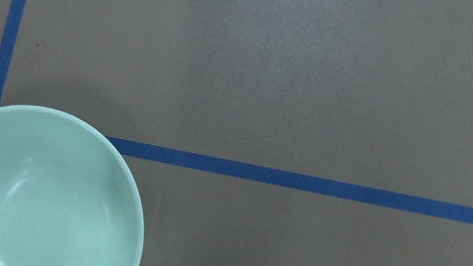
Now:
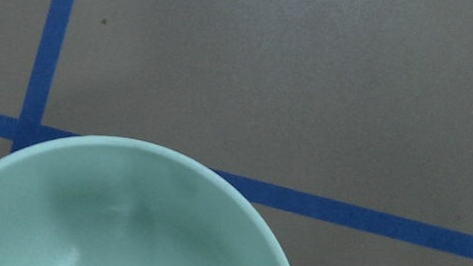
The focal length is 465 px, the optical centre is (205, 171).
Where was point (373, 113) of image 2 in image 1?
[217, 93]
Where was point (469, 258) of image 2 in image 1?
[287, 187]
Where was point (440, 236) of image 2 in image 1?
[266, 173]
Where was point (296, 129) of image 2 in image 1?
[165, 107]
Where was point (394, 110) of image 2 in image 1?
[231, 90]
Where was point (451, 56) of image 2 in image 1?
[267, 53]
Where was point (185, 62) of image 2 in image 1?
[90, 68]
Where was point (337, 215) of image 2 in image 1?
[195, 163]
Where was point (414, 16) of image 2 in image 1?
[240, 28]
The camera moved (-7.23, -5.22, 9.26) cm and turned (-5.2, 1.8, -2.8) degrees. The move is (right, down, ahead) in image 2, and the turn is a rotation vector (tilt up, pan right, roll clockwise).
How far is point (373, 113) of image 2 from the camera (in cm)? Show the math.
Match in image 1: (217, 93)
Lens distortion: small
Without the rotation = (217, 93) rotated by (5.2, -1.8, 2.8) degrees = (207, 49)
Shift in x = 207 - 373 = -166 px
Pixels from centre = 207 - 205 = 2 px
Depth = (focal length × move right - pixels from centre × move ahead) / shift = (465 × (-7.23) - 2 × 9.26) / (-166) = (-3361.95 - 18.52) / (-166) = -3380.47 / (-166) = 20.4 cm
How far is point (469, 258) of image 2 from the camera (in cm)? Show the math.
Match in image 1: (287, 187)
Lens distortion: small
Without the rotation = (287, 187) rotated by (5.2, -1.8, 2.8) degrees = (272, 148)
Shift in x = 272 - 469 = -197 px
Pixels from centre = 272 - 205 = 67 px
Depth = (focal length × move right - pixels from centre × move ahead) / shift = (465 × (-7.23) - 67 × 9.26) / (-197) = (-3361.95 - 620.42) / (-197) = -3982.37 / (-197) = 20.2 cm
